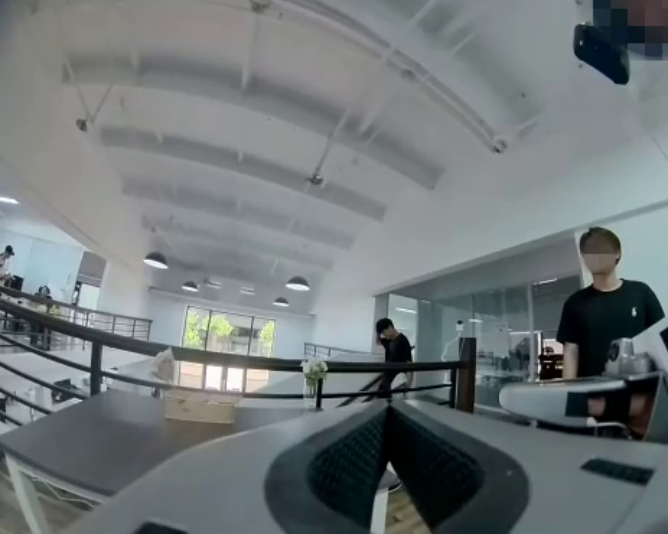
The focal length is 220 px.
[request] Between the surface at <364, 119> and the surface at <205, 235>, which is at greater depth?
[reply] surface at <205, 235>
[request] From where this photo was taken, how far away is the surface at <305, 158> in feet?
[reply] 10.9
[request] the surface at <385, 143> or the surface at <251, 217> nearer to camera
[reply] surface at <385, 143>
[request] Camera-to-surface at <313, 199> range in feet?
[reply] 14.0
